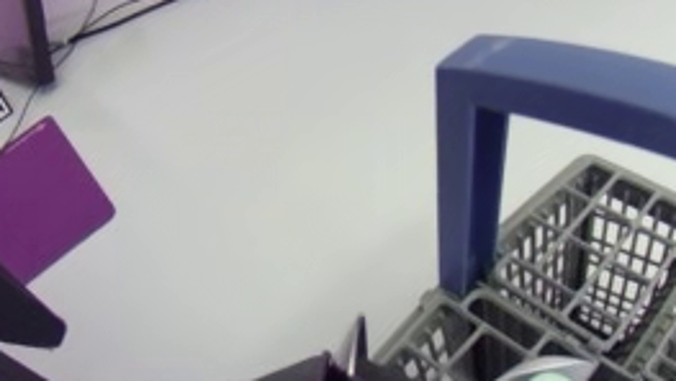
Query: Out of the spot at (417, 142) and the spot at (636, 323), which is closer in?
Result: The spot at (636, 323)
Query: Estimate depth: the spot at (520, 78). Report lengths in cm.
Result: Around 10.6 cm
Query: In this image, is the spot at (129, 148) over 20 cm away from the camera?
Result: Yes
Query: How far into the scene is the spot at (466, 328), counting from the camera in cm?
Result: Around 17.7 cm
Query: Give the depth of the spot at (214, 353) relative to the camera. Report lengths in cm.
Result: Around 33.3 cm
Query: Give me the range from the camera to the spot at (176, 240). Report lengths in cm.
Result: Around 41.2 cm
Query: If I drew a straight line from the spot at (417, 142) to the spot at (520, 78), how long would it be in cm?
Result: Around 32.1 cm
